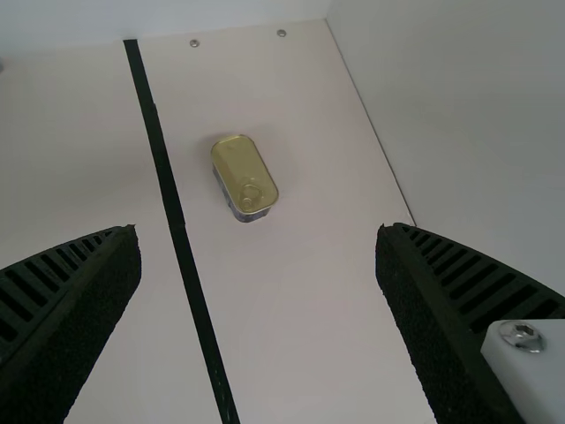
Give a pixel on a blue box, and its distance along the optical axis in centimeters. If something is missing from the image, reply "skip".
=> skip
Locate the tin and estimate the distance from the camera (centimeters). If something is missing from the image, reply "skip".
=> [244, 177], 41.3 centimeters
